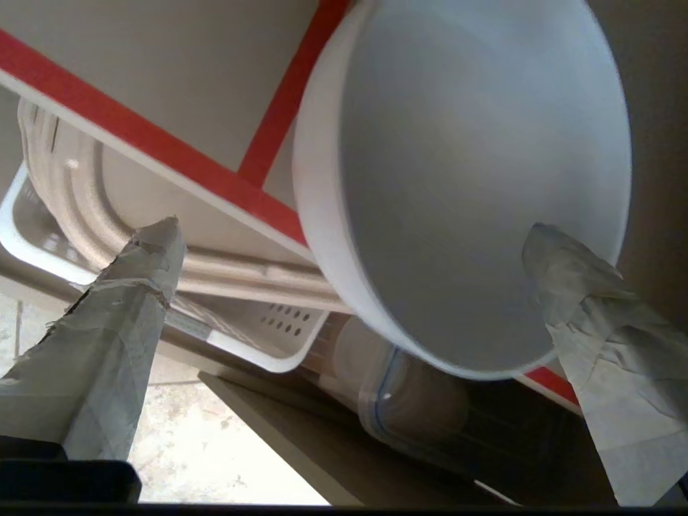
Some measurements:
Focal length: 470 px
Of the spot at column 458, row 424 and the dish at column 467, row 187, nearest the camera position is the dish at column 467, row 187.
Of the spot at column 280, row 95 and the spot at column 405, row 406, nearest the camera position is the spot at column 280, row 95.
Of the spot at column 491, row 131 and the spot at column 481, row 447, nearest the camera position is the spot at column 491, row 131.
Of the spot at column 216, row 44 and the spot at column 404, row 366, nearest the camera position is the spot at column 216, row 44.
distance from the spot at column 458, row 424 to the dish at column 467, row 187 is roughly forty-one centimetres
The straight-line distance between the spot at column 280, row 95 and the spot at column 405, row 406 is thirty-eight centimetres.
